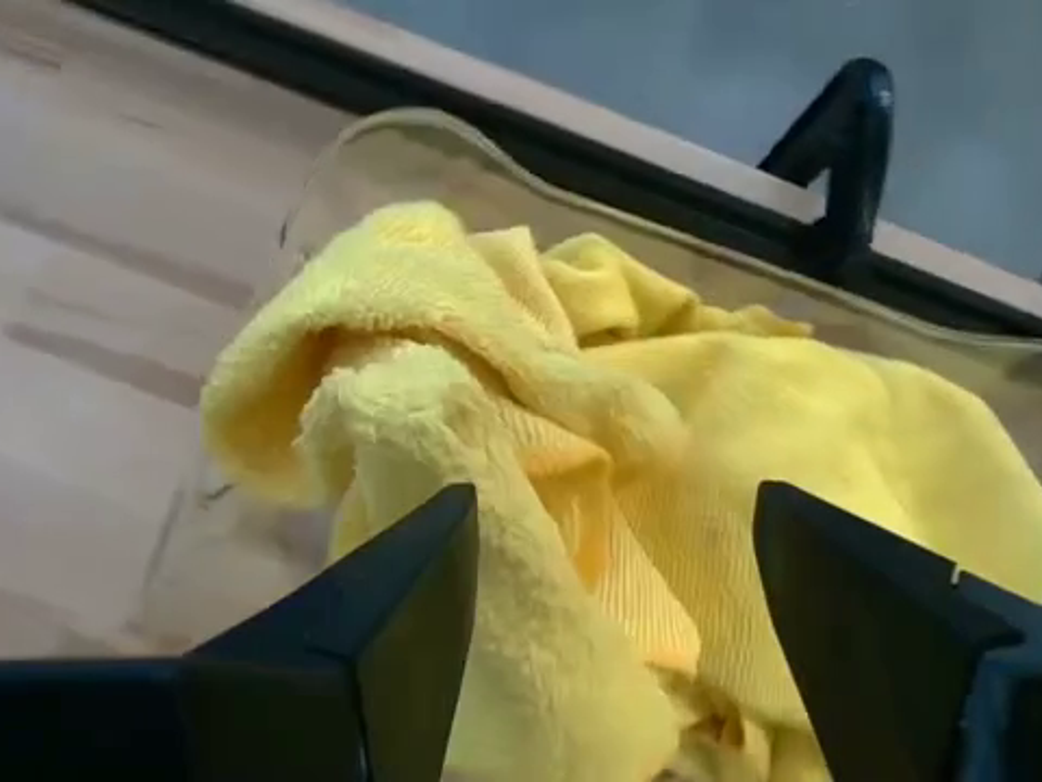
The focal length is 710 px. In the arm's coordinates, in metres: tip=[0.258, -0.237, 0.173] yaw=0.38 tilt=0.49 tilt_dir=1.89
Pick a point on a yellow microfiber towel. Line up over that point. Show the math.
Yellow microfiber towel: pixel (569, 435)
Spot straight below the gripper: (589, 502)
Gap right in the picture ~ -0.005 m
Gap up in the picture ~ 0.018 m
Picture right, in the arm's axes = (cos(yaw), sin(yaw)) = (cos(0.38), sin(0.38)) = (0.929, 0.371)
Picture up, in the arm's axes = (-sin(yaw), cos(yaw)) = (-0.371, 0.929)
Move = gap right * picture right + gap up * picture up = -0.005 * (0.929, 0.371) + 0.018 * (-0.371, 0.929) = (-0.011, 0.015) m
Goal = tip + move = (0.258, -0.237) + (-0.011, 0.015) = (0.247, -0.222) m
Distance to move = sqrt((-0.011)**2 + 0.015**2) = 0.019 m
Lined up to begin with (within 0.02 m)? 0.019 < 0.02, so yes
